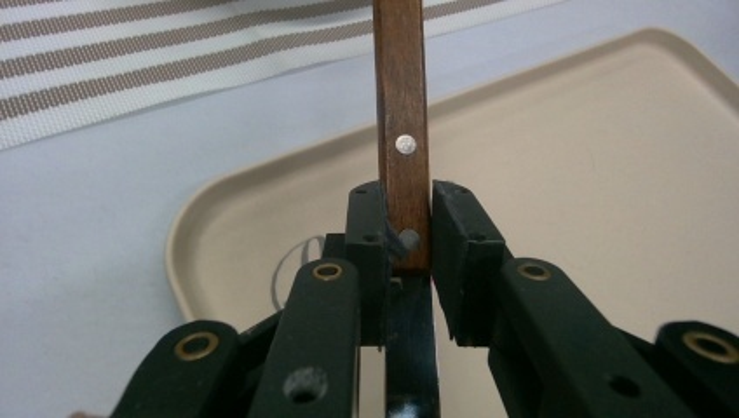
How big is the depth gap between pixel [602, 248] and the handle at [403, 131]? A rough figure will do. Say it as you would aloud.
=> ninety-three millimetres
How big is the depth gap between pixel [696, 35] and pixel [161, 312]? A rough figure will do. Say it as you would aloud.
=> one hundred eighty-four millimetres
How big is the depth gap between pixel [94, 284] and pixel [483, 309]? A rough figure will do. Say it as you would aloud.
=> fifty-nine millimetres
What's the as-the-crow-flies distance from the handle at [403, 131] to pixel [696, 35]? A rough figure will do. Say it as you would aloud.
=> three hundred seventy-one millimetres
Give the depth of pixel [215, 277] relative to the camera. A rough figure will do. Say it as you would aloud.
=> one hundred forty-five millimetres
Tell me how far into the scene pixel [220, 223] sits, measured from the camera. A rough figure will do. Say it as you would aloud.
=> one hundred fifty-four millimetres
